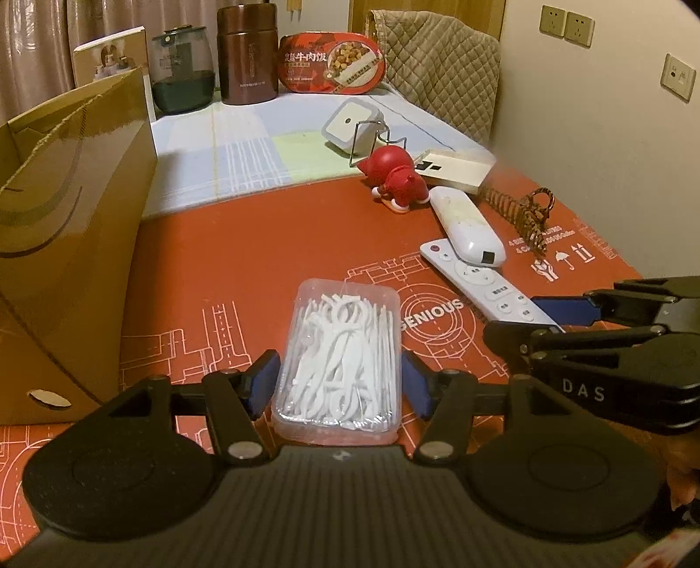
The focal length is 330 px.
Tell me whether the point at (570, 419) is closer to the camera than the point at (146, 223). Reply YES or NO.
YES.
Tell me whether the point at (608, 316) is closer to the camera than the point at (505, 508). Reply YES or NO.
NO.
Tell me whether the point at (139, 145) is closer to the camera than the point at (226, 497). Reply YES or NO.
NO.
